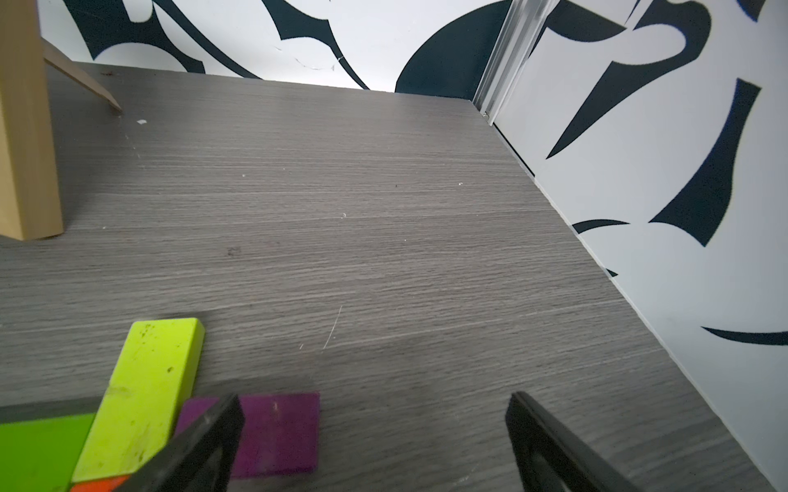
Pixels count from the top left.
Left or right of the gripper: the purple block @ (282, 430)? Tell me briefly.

Looks like left.

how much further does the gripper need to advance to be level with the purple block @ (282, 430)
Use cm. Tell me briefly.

1.3 cm along the approach axis.

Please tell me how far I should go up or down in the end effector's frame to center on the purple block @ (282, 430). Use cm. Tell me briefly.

Approximately 3.4 cm down.

